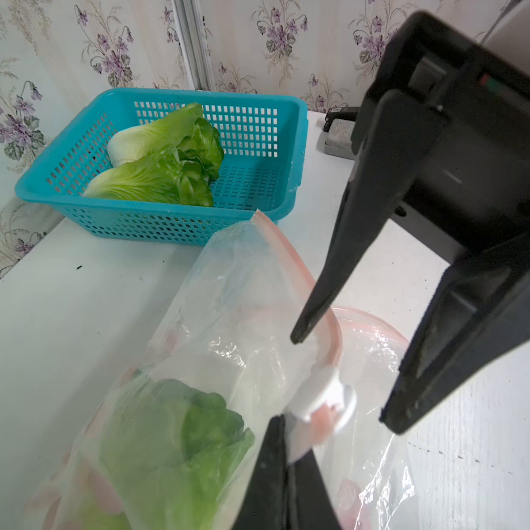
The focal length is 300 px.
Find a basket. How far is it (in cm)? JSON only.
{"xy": [262, 124], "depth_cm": 51.4}
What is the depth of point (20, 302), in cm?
39.9
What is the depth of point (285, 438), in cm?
8.1
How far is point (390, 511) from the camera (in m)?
0.271
